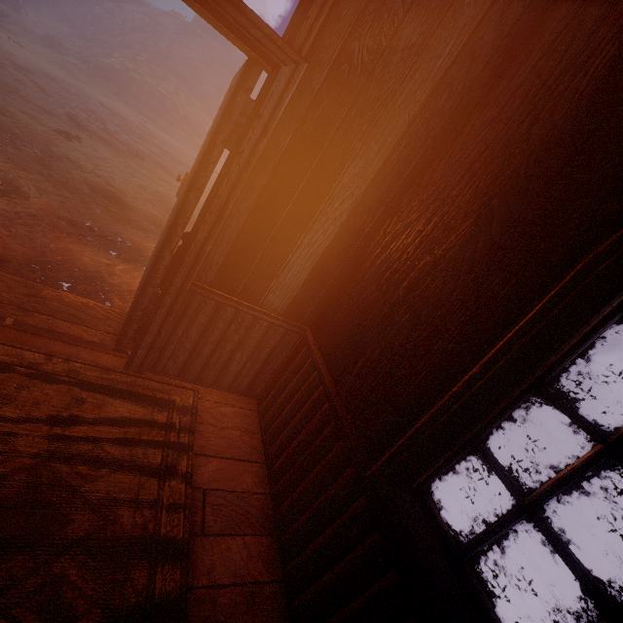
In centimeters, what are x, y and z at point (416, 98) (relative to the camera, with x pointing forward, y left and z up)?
(193, -65, 131)

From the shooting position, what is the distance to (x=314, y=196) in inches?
81.9

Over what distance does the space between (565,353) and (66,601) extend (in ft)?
7.04

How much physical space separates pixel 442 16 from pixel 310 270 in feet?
5.41

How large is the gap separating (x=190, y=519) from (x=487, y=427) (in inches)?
64.3

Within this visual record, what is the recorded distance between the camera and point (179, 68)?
86.4 ft

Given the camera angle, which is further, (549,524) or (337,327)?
(337,327)

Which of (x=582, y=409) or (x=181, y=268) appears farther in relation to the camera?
(x=582, y=409)

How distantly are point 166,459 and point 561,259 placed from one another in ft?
7.61

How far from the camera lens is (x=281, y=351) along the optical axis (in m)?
2.67

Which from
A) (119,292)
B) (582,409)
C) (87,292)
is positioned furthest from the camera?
(582,409)

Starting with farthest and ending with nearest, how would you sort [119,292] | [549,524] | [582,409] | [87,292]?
[582,409], [119,292], [87,292], [549,524]

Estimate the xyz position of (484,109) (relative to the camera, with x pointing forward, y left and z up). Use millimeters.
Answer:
(1923, -1067, 1247)

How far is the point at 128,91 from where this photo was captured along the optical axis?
20.5 metres

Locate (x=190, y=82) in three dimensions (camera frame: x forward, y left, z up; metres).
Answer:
(26.34, 10.25, 19.39)

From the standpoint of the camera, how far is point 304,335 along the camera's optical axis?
8.55 ft

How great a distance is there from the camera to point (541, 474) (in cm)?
862

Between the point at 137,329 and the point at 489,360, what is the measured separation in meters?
2.49

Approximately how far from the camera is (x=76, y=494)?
60.6 inches

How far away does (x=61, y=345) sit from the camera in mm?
2189

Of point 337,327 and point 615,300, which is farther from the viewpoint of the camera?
point 337,327

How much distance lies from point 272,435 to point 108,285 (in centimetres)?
362

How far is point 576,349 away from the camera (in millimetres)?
1116
